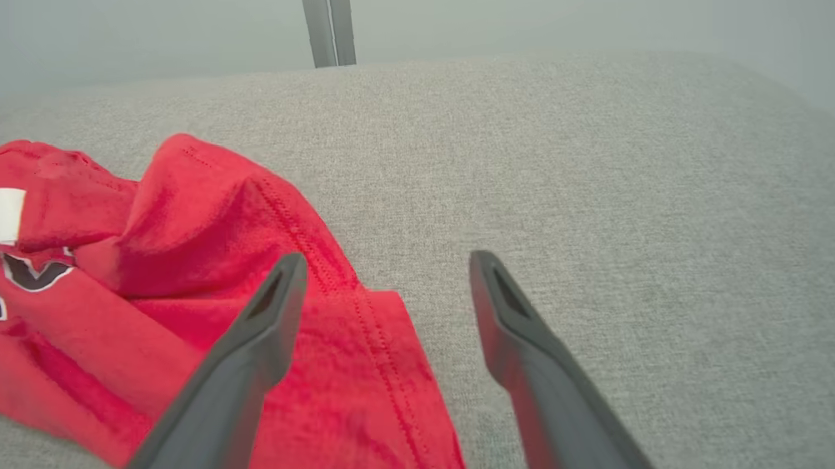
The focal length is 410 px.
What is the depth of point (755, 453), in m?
0.141
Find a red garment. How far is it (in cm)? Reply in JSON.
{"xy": [102, 304], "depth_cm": 15.6}
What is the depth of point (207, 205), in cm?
17.5
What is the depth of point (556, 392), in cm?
6.9
